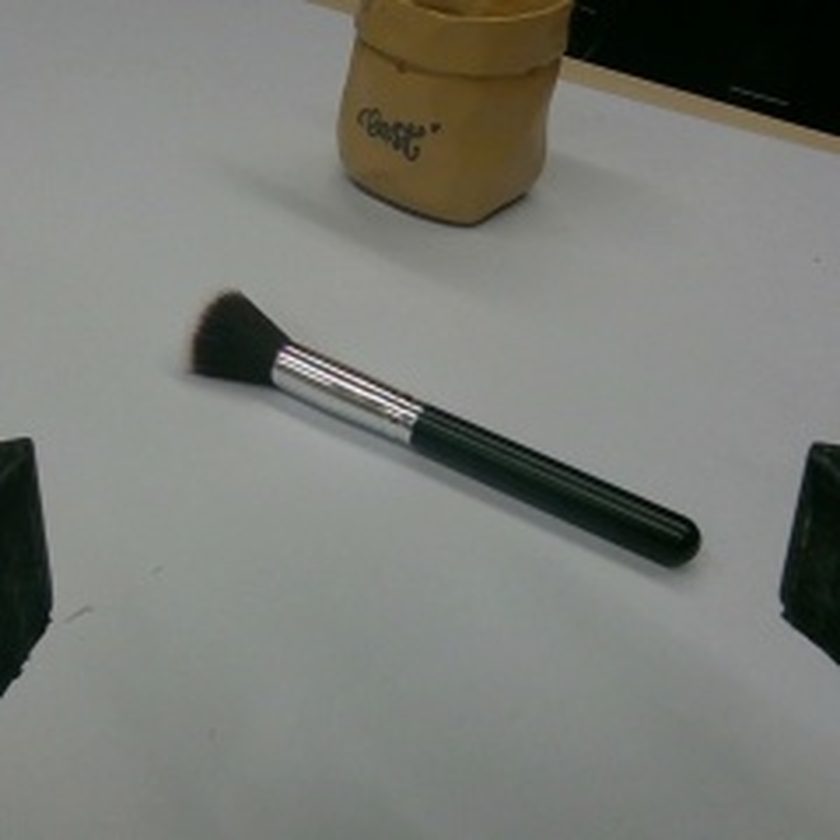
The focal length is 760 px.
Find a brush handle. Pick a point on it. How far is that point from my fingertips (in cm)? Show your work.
Where the fingertips would meet: pixel (408, 477), depth ~ 11.2 cm
Brush handle: pixel (554, 488), depth ~ 18.6 cm
Forward = object depth - fingertip depth = 18.6 - 11.2 = 7.4 cm
Right of the fingertips ~ 4.2 cm
Down from the fingertips ~ 0.8 cm
Total distance = sqrt(forward**2 + right**2 + down**2) = sqrt(7.4**2 + 4.2**2 + 0.8**2) = 8.5 cm
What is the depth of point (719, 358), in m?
0.242
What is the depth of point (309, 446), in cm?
20.9
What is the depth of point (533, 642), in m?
0.167
